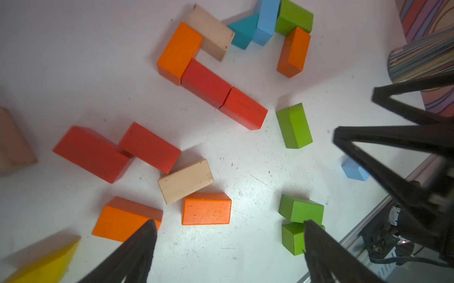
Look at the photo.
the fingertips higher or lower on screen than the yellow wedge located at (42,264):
Higher
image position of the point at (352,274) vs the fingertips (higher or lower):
Lower
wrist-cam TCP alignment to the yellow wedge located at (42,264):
Left by 17 cm / down by 7 cm
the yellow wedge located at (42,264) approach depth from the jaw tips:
2 cm
